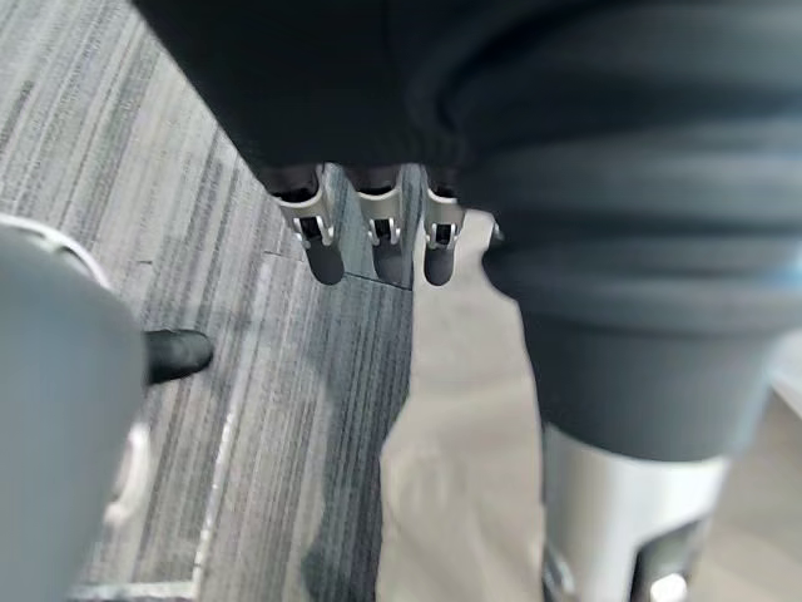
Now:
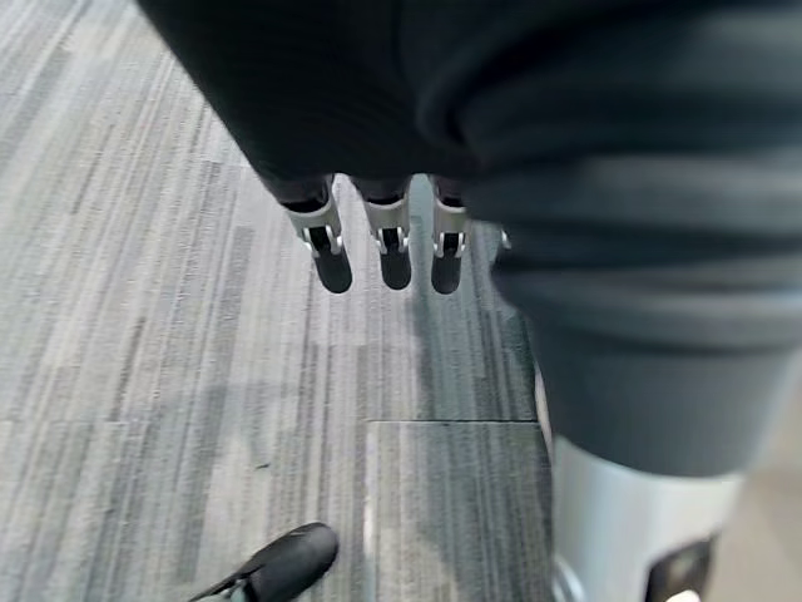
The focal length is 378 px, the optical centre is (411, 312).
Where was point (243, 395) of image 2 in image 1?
[134, 192]
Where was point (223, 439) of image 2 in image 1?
[105, 228]
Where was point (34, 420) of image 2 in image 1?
out of view
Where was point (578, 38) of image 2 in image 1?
on the gripper
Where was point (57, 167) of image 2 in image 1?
out of view
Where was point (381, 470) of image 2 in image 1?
[271, 298]
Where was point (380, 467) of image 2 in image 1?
[270, 294]
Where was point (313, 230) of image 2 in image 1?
on the gripper
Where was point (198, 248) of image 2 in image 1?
[107, 27]
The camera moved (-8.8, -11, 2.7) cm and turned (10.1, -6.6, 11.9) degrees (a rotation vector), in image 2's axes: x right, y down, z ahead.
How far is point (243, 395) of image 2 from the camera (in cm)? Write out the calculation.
Same point in image 1: (134, 192)
Lens distortion: small
With the camera's turn undone = (134, 192) rotated by (-10.1, 6.6, -11.9) degrees = (192, 317)
Shift in y = 317 - 395 = -78 px
Pixels from centre = 317 - 312 = 5 px
Depth = (focal length × move down - pixels from centre × move ahead) / shift = (378 × (-11) - 5 × 2.7) / (-78) = (-4158 - 13.5) / (-78) = -4171.5 / (-78) = 53.5 cm
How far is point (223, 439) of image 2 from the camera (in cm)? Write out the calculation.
Same point in image 1: (105, 228)
Lens distortion: small
With the camera's turn undone = (105, 228) rotated by (-10.1, 6.6, -11.9) degrees = (170, 354)
Shift in y = 354 - 439 = -85 px
Pixels from centre = 354 - 312 = 42 px
Depth = (focal length × move down - pixels from centre × move ahead) / shift = (378 × (-11) - 42 × 2.7) / (-85) = (-4158 - 113.4) / (-85) = -4271.4 / (-85) = 50.3 cm
